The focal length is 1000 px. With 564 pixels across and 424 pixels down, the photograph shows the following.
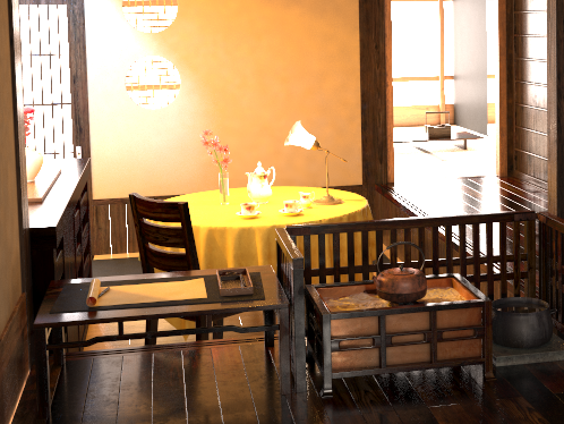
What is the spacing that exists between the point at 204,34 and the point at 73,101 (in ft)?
3.69

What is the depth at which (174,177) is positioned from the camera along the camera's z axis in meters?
8.09

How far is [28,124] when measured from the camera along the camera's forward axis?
5454mm

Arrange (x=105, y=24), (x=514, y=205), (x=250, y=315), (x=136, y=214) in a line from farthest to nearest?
(x=105, y=24) > (x=514, y=205) > (x=250, y=315) > (x=136, y=214)

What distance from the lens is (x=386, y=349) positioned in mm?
3753

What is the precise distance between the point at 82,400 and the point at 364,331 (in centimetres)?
105

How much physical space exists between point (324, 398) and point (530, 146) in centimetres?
485

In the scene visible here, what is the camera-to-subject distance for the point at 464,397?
11.9 ft

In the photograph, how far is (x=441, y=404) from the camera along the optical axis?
358cm

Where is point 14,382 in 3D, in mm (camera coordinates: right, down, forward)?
(-938, 593, 3762)

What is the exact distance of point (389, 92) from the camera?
322 inches

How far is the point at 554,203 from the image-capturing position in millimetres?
4433

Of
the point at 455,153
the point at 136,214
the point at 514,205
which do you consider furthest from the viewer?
the point at 455,153

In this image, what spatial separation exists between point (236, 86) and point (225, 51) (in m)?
0.29

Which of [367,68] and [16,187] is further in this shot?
[367,68]

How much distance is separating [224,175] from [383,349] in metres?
2.63

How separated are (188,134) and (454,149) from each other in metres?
3.39

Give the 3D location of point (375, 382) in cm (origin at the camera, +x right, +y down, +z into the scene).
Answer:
(35, 63, 383)

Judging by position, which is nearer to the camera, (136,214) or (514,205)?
(136,214)

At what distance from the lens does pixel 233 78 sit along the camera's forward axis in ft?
26.3

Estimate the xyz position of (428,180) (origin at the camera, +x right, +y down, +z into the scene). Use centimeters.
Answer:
(123, -26, 836)

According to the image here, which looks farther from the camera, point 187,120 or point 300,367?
point 187,120

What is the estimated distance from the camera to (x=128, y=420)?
361 centimetres
